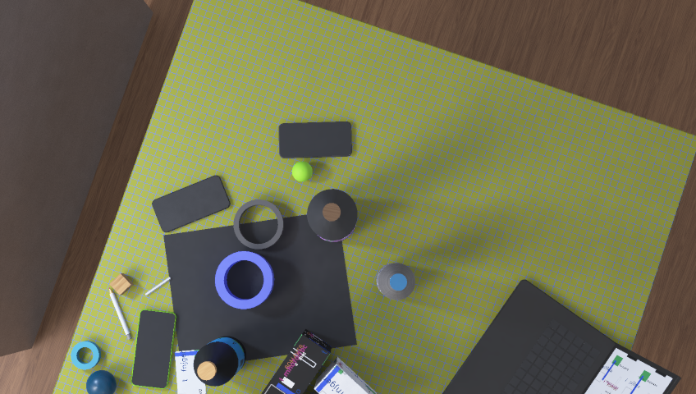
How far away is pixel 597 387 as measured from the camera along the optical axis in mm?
2038

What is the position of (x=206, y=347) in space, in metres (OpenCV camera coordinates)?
(-0.248, 0.264, 1.886)

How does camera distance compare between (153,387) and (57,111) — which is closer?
(153,387)

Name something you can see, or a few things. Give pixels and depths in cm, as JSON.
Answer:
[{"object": "block", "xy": [121, 284], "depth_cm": 205.9}, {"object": "bottle", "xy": [396, 281], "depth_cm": 188.6}]

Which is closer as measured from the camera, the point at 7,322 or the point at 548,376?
the point at 548,376

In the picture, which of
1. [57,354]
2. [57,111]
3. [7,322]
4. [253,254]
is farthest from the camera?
[57,354]

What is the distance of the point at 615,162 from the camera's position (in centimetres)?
210.4

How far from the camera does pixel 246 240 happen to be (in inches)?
81.47

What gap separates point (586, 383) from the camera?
2.065m

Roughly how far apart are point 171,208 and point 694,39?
1588 mm

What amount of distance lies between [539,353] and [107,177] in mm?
1351

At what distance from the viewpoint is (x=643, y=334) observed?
2.864 meters

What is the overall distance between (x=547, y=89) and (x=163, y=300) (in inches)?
33.70

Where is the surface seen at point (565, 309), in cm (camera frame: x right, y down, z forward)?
(42.0, 21.6, 207.4)

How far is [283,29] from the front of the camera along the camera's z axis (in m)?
2.120

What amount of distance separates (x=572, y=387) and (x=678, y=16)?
1.295m

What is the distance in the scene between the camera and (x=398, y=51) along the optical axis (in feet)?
6.948

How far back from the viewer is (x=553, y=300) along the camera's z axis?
207.5cm
